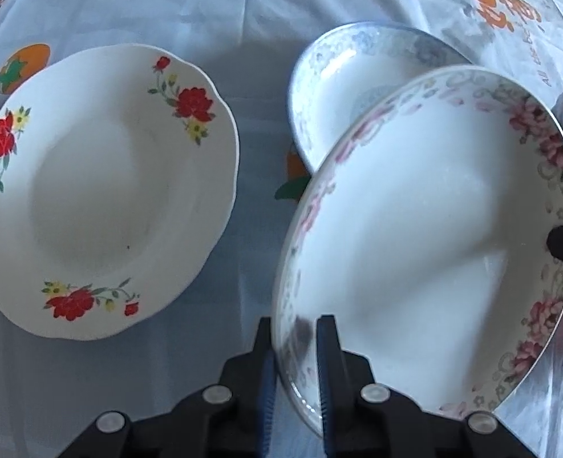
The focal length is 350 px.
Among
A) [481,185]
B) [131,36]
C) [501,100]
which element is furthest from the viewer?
[131,36]

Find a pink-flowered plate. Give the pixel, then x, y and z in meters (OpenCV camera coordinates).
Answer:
(423, 237), at (0.061, 0.003, 0.141)

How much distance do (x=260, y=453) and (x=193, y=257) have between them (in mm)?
111

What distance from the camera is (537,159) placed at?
13.7 centimetres

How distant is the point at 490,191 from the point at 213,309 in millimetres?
156

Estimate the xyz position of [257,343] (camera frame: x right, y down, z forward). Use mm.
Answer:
(-7, 34, 100)

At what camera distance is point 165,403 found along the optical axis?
16.7 cm

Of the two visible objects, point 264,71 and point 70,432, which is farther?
point 264,71

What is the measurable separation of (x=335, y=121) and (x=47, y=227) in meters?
0.193

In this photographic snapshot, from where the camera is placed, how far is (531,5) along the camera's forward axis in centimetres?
33.3

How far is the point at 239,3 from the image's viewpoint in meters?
0.241

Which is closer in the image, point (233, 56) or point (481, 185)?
point (481, 185)

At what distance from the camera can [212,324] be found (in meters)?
0.181

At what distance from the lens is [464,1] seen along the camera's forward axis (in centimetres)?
29.2

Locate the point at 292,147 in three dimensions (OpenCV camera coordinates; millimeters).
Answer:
(7, -51, 213)

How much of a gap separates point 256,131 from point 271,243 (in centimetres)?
7.2

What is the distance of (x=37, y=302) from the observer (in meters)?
0.149

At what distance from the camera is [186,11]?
23.2 cm

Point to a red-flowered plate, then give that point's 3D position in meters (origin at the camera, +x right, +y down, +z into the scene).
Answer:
(98,191), at (-0.110, -0.023, 0.187)
